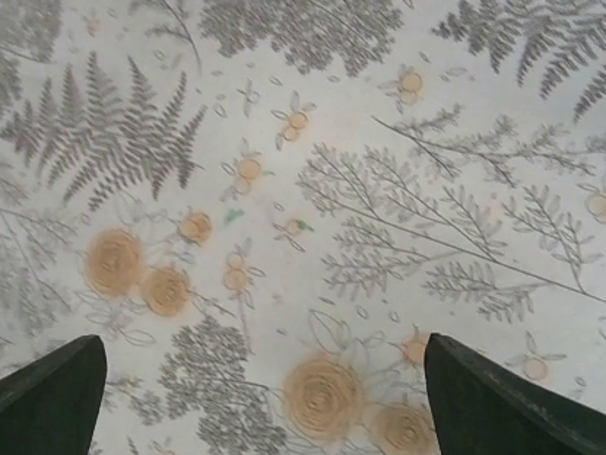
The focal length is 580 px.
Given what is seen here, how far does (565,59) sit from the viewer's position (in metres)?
0.277

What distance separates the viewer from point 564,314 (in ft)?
0.829

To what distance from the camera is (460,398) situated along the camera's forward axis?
0.397ft

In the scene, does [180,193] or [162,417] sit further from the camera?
[180,193]

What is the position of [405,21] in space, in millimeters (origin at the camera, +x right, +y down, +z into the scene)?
(52, -105, 306)

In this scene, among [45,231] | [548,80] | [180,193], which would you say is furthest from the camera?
[45,231]

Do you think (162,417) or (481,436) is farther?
(162,417)

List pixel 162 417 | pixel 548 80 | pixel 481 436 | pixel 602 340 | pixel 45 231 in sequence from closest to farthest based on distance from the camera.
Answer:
pixel 481 436
pixel 602 340
pixel 548 80
pixel 162 417
pixel 45 231

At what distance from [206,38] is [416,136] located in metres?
0.141

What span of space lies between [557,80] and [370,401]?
0.566 ft

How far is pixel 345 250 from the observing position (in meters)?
0.289

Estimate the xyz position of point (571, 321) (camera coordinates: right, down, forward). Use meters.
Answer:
(0.116, 0.041, 0.251)

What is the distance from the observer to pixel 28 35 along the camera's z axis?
1.286 feet

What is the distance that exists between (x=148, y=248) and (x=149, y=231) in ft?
0.034

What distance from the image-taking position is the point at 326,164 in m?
0.303

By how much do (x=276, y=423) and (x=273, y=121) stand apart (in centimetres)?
16.0

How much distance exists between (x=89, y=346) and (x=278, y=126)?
205 mm

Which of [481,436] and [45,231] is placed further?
[45,231]

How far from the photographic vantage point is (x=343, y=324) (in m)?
0.281

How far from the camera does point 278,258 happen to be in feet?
0.982

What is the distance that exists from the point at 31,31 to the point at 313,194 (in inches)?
9.54

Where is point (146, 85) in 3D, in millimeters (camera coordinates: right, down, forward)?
(-95, -86, 350)

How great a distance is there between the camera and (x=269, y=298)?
0.971ft
